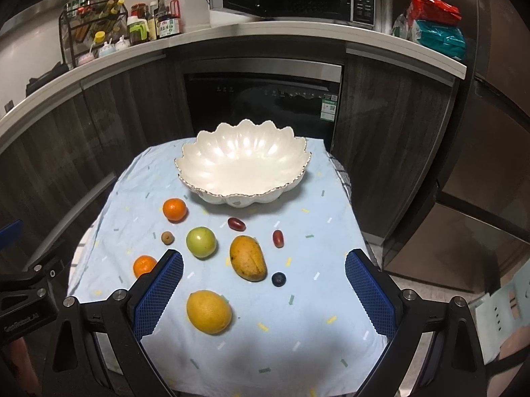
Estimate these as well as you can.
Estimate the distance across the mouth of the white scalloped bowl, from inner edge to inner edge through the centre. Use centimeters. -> roughly 26.8 centimeters
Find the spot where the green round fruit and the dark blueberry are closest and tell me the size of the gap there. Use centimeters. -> roughly 9.6 centimeters
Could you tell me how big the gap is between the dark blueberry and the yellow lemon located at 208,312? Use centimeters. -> roughly 7.6 centimeters
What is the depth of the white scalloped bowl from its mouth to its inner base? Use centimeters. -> roughly 6.1 centimeters
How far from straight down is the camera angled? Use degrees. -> roughly 45 deg
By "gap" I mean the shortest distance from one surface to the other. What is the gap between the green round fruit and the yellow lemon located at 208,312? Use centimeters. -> roughly 7.1 centimeters
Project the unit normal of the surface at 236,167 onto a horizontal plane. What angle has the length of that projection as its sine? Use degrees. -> roughly 0 deg
